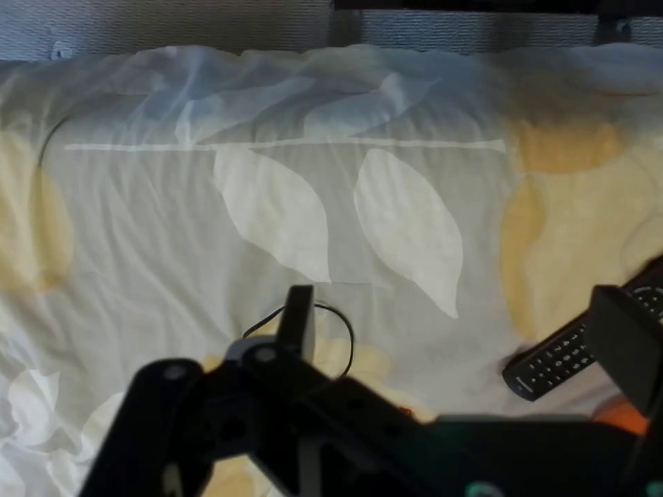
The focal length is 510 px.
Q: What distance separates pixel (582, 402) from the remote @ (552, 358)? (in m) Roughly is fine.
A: approx. 0.07 m
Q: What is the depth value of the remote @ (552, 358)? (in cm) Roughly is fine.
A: approx. 51 cm
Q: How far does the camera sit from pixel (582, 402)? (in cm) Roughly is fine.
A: approx. 54 cm
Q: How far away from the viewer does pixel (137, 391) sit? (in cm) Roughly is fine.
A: approx. 10 cm
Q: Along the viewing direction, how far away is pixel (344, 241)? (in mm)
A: approx. 532 mm
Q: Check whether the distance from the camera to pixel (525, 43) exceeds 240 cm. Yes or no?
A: no
